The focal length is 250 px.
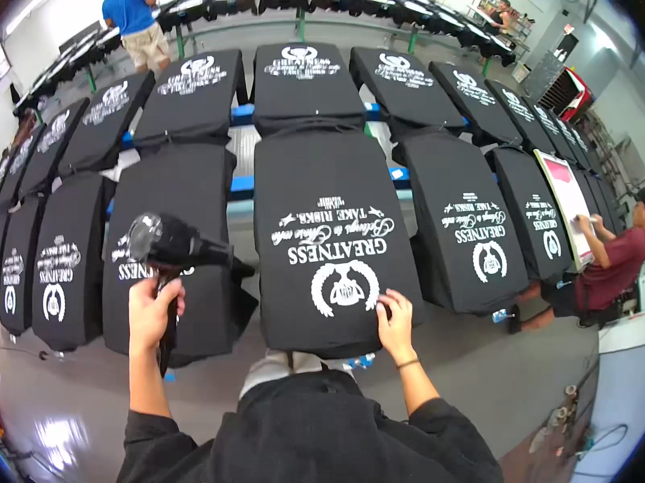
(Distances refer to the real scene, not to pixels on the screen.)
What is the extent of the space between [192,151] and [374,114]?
0.727 m

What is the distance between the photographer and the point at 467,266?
0.672m

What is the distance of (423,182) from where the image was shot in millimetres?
740

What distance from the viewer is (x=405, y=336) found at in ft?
1.595

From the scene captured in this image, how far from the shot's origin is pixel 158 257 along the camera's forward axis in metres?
0.273

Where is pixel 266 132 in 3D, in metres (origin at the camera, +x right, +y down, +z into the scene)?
(-0.187, -0.367, 0.762)

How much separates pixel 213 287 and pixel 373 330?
0.418 m

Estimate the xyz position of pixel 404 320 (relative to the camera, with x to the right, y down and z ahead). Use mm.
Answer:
(181, 172, 504)

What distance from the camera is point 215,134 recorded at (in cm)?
72.8

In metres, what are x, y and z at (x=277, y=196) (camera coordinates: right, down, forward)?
(-0.123, -0.124, 0.662)

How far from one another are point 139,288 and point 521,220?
120.9 cm

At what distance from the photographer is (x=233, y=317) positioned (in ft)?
1.997

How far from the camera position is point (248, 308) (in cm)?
69.9

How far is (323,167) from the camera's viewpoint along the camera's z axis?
0.695 m

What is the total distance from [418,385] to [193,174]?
2.644 ft

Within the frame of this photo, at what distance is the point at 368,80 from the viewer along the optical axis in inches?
38.34
